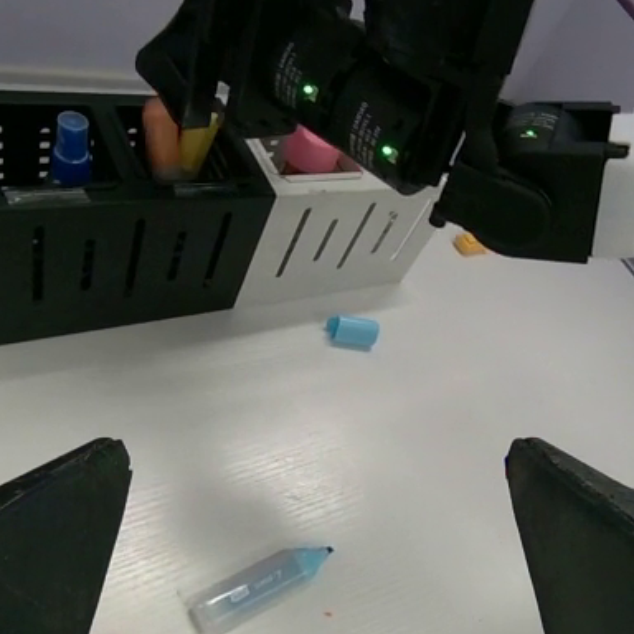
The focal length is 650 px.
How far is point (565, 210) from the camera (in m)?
0.295
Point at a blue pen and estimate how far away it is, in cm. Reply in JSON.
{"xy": [264, 583], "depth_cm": 40.9}
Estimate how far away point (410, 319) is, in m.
0.615
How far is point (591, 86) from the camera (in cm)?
88.9
